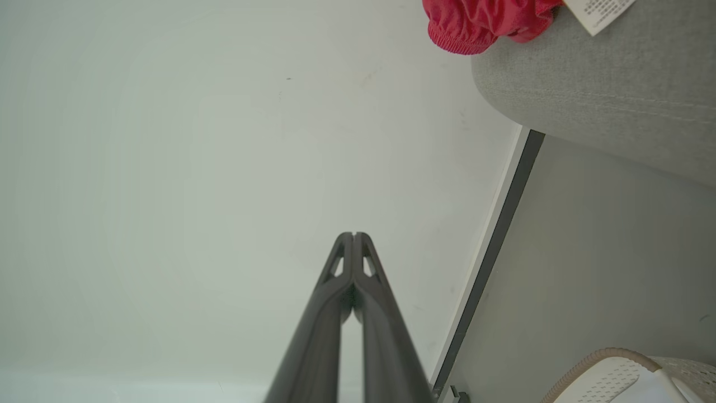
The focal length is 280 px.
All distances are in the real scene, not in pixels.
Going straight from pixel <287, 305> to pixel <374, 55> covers 0.70 m.
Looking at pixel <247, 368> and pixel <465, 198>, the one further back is pixel <247, 368>.
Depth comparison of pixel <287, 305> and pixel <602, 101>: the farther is pixel <287, 305>.
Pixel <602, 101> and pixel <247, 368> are 1.12 m apart.
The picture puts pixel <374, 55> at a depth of 0.54 m.
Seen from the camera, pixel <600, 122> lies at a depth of 0.20 m.
